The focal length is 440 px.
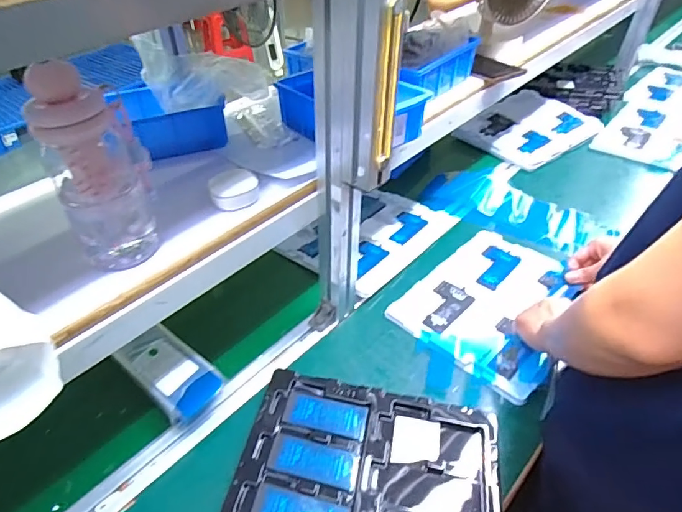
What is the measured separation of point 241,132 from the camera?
0.670 meters

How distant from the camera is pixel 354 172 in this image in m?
0.504

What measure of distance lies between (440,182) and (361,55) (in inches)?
25.85

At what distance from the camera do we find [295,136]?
0.659 metres

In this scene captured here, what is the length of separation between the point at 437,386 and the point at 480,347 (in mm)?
85

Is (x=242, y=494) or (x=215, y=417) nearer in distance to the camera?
(x=242, y=494)

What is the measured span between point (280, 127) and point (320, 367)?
0.364 meters

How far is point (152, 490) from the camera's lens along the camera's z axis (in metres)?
0.490

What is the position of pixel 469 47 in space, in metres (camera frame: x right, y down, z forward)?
(0.209, -0.347, 0.773)

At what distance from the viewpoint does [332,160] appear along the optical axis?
0.519m

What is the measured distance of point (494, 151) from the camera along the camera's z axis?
1.075m

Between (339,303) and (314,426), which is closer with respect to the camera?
(314,426)

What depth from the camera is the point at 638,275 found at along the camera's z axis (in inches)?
12.37

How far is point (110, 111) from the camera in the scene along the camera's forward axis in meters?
0.386

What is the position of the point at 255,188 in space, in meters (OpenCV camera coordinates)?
(-0.102, -0.079, 0.520)

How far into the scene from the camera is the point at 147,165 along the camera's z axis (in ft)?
1.452

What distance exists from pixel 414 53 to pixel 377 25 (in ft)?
1.344

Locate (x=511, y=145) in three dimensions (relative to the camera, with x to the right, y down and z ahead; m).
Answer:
(0.391, -0.257, 1.091)

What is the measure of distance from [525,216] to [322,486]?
2.002ft

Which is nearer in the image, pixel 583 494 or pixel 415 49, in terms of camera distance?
pixel 583 494

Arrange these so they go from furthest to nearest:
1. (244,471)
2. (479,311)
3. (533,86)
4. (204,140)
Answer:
(533,86), (479,311), (204,140), (244,471)

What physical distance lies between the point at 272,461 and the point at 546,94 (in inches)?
47.51

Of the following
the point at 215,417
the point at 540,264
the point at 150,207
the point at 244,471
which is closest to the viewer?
the point at 150,207
